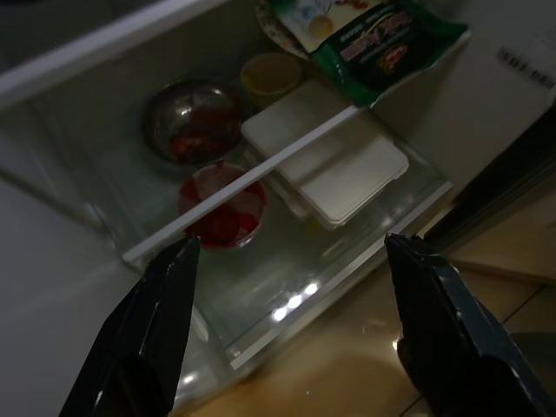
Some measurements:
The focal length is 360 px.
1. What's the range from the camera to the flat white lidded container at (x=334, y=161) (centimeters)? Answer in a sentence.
In this image, the depth of the flat white lidded container at (x=334, y=161) is roughly 44.3 cm.
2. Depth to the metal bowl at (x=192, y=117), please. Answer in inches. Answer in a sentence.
Along the camera's viewing axis, the metal bowl at (x=192, y=117) is 20.4 in out.
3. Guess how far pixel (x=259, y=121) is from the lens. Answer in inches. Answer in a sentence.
In camera coordinates, pixel (x=259, y=121) has a depth of 17.5 in.
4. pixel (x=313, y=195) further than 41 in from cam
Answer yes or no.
No.
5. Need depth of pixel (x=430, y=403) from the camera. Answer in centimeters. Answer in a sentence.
The z-distance from the camera to pixel (x=430, y=403) is 8.1 cm.
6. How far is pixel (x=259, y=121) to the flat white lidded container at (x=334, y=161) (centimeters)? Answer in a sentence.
The segment joining pixel (x=259, y=121) and the flat white lidded container at (x=334, y=161) has a length of 10.6 cm.
